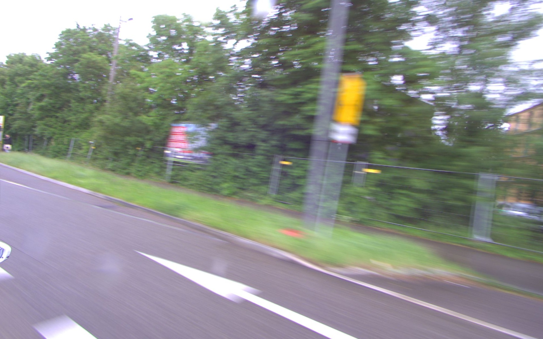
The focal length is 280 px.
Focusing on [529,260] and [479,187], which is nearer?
[529,260]

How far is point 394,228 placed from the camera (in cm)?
870

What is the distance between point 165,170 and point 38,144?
2149cm

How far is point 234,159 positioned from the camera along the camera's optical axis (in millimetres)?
12984

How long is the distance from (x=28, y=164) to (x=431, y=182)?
1849 cm

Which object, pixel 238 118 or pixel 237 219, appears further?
pixel 238 118

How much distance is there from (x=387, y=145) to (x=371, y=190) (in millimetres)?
2408

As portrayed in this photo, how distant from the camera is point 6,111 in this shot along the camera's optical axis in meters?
32.7

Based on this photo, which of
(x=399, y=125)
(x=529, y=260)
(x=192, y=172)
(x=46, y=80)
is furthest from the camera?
(x=46, y=80)

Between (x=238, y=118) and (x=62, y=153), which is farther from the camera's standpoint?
(x=62, y=153)

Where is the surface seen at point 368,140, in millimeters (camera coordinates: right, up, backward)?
(4405, 1616, -12826)

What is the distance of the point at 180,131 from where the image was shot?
54.8 ft

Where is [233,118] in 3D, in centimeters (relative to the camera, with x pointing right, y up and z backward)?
(-183, 261, -1290)

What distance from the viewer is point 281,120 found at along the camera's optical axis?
35.8 ft

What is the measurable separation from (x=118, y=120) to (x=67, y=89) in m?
15.9

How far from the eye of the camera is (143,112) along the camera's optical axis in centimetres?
1781

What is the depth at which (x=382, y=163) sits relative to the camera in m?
9.80

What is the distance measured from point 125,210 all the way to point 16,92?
33.6 metres

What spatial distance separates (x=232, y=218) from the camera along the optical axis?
22.5 feet

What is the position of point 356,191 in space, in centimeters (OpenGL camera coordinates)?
(276, -46, -925)

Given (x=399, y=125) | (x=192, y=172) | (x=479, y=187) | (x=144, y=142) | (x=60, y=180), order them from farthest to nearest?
(x=144, y=142), (x=192, y=172), (x=60, y=180), (x=399, y=125), (x=479, y=187)

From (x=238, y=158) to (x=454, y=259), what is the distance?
9.52 metres

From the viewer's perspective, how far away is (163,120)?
60.8ft
